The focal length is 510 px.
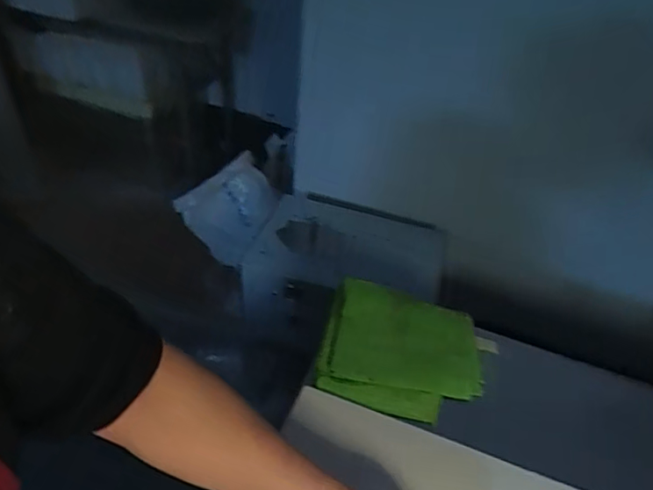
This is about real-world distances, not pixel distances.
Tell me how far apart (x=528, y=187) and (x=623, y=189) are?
188 mm

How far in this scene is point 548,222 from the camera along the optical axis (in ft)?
4.166

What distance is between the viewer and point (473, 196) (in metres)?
1.212

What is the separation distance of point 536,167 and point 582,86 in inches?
15.22

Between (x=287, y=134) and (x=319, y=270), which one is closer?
(x=319, y=270)

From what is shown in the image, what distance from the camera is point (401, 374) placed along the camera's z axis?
26.55 inches

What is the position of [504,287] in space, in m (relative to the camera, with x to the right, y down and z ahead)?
(0.533, 0.128, 1.524)

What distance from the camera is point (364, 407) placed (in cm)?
63.2

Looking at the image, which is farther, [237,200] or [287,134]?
[287,134]

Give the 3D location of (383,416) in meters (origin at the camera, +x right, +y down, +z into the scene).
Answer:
(0.071, 0.211, 0.624)

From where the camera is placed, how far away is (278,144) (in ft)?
7.021

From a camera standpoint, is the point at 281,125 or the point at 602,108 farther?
the point at 281,125

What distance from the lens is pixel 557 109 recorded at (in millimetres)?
774

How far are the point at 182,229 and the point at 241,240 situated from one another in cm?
35.4

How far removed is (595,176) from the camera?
1064 millimetres

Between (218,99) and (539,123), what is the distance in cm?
170.3

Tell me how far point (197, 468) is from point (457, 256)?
1.239m

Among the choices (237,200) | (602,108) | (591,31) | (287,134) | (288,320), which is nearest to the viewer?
(591,31)

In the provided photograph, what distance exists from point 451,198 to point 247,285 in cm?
55.7

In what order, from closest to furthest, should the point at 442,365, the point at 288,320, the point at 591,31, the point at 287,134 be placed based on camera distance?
the point at 591,31 → the point at 442,365 → the point at 288,320 → the point at 287,134

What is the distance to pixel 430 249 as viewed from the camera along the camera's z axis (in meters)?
1.285

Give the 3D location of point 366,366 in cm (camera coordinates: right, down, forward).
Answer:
(5.3, 16.2, 67.7)

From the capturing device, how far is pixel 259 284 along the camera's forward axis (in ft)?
4.092
